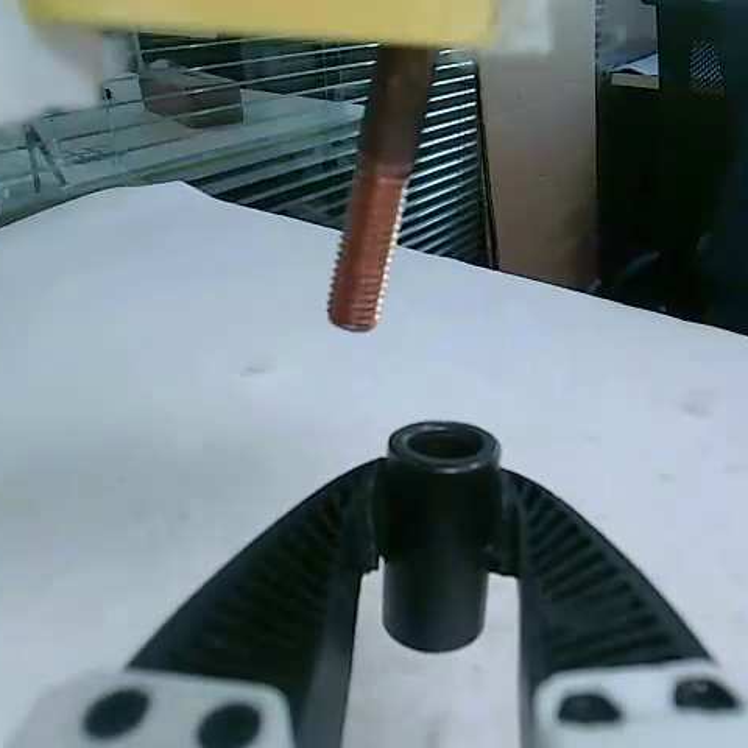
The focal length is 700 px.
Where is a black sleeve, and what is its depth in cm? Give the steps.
Position in the image: (438, 524)
Endpoints: (437, 652), (444, 421)
Apparent size = √((444 - 437)² + (652 - 421)²) = 231 px
True size ≈ 4.2 cm
Depth = focal length · true size / apparent size = 700 · 4.2 / 231 = 12.7 cm
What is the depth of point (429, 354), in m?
0.429
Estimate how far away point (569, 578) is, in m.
0.099
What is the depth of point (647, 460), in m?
0.342
